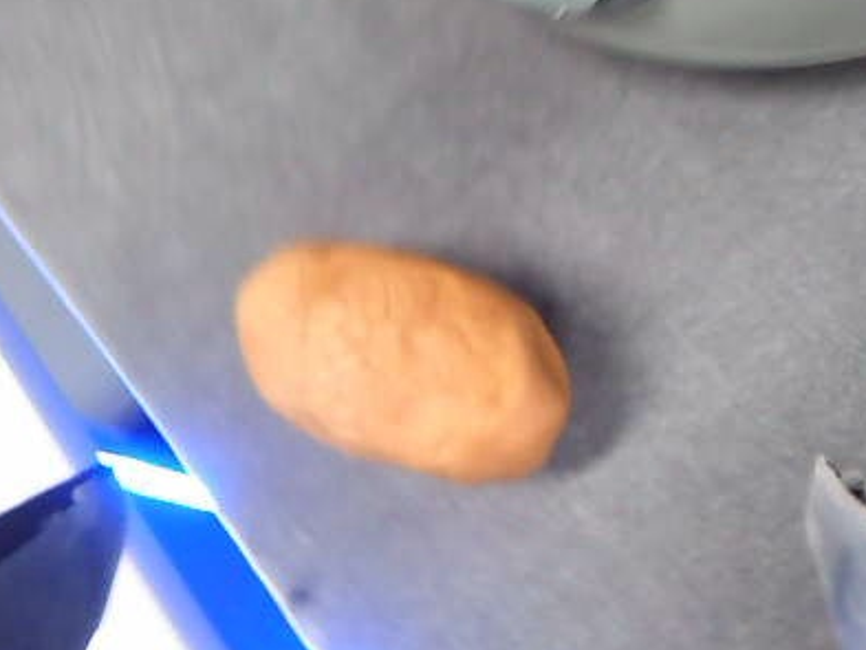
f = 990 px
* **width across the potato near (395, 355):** 5 centimeters.
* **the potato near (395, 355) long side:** 9 centimeters.
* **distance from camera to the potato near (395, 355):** 24 centimeters.
